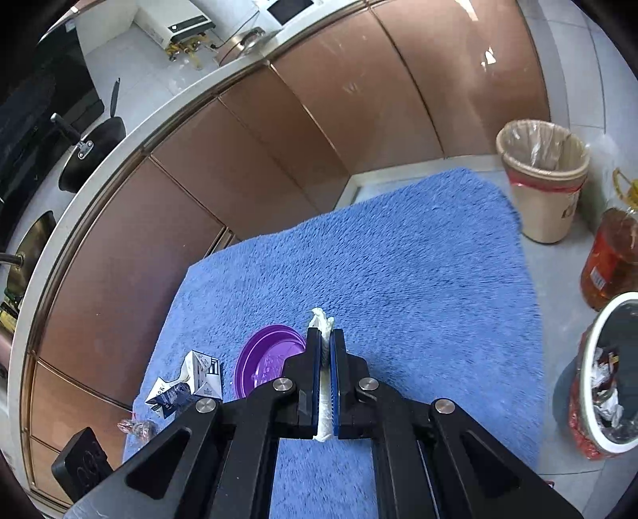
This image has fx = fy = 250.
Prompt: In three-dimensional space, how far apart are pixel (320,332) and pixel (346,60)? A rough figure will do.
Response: 896 millimetres

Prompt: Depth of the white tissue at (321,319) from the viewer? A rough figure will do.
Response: 131 millimetres

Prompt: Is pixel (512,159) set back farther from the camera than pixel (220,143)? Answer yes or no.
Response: no

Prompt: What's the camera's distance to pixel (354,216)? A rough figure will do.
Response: 268 millimetres

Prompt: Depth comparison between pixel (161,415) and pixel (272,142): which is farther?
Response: pixel (272,142)

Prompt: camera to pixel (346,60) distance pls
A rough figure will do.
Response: 607 millimetres

